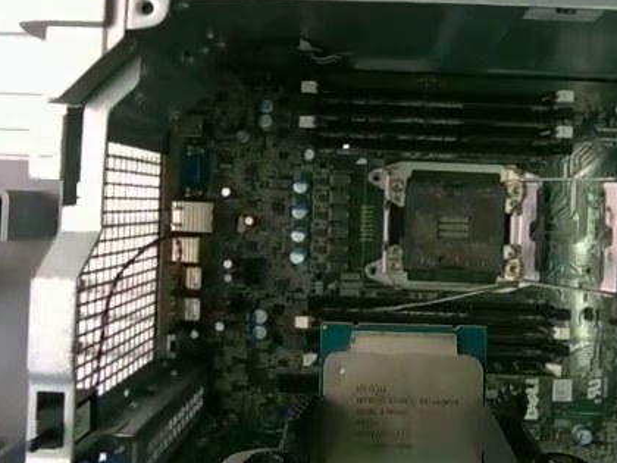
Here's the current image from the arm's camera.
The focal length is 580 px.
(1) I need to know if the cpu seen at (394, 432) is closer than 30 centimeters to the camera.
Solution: Yes
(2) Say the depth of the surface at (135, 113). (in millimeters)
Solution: 264 millimeters from the camera.
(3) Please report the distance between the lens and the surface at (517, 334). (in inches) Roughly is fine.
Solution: Estimated at 13 inches.
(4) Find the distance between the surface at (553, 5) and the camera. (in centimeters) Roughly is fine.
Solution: That's 19 centimeters.
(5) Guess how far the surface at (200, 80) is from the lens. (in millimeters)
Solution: 293 millimeters or so.
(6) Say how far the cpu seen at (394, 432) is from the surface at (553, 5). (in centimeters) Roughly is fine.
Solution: Roughly 15 centimeters in a straight line.
